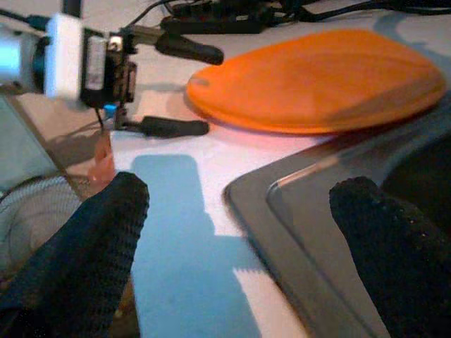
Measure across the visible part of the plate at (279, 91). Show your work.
Physical size ~ 23.6 cm
Edges: (192, 108), (432, 63)
Size in the image = sqrt((432 - 192)**2 + (108 - 63)**2) = 244 px
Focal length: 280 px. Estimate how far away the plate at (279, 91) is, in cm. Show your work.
Depth = focal length * physical size / size in the image = 280 * 23.6 / 244 = 27.1 cm
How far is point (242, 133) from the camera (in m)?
0.257
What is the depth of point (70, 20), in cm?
17.2
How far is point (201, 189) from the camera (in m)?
0.208
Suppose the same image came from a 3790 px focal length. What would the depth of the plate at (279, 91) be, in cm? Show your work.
Depth = focal length * physical size / size in the image = 3790 * 23.6 / 244 = 366.6 cm
